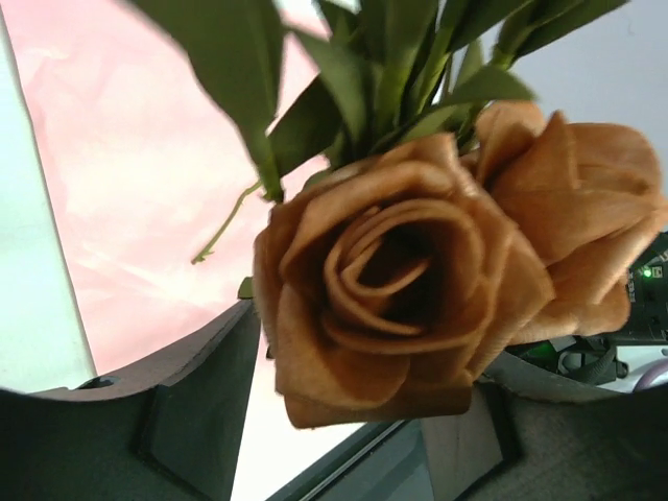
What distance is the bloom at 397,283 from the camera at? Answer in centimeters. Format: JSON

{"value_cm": 7.4}

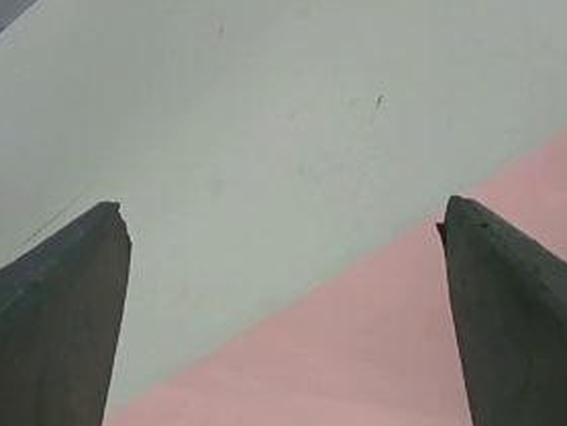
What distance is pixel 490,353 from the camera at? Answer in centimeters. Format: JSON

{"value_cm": 11.9}

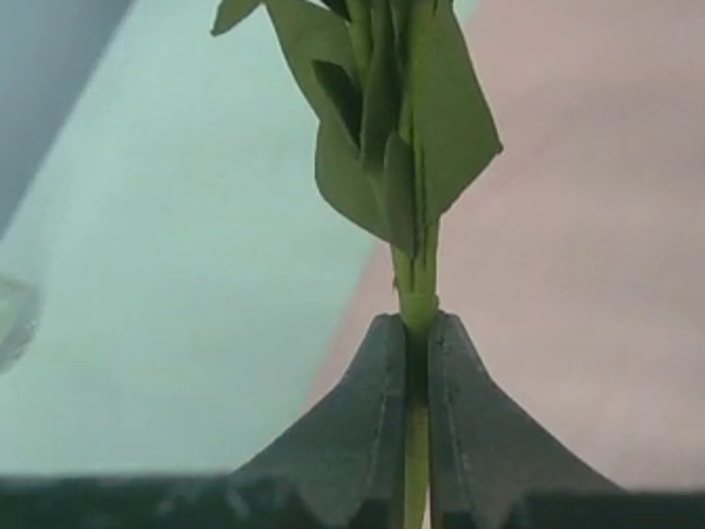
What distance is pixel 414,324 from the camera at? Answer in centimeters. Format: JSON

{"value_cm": 13.5}

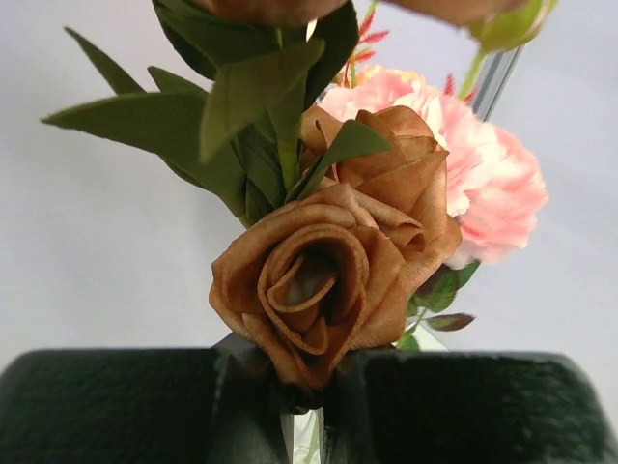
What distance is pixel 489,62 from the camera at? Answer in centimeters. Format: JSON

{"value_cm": 50.4}

